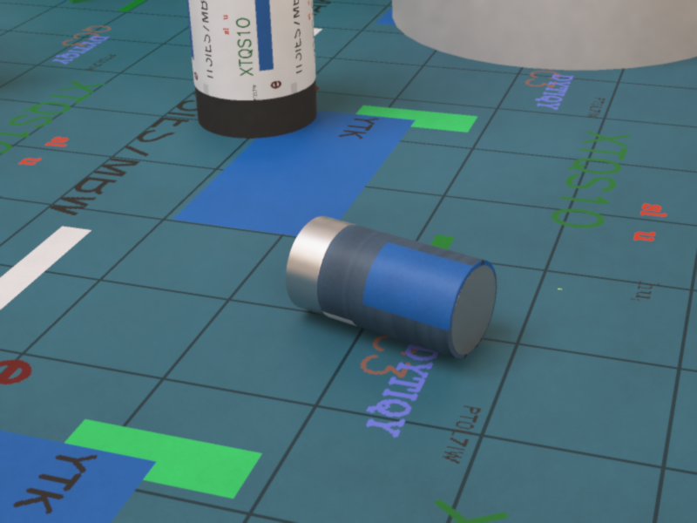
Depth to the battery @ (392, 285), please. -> Around 0.293m.
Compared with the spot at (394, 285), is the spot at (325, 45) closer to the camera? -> No.
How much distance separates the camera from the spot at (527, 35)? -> Around 0.487m.
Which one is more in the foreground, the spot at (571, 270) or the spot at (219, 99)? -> The spot at (571, 270).
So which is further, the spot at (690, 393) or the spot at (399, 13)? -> The spot at (399, 13).
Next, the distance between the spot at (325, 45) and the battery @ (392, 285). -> Around 0.257m.
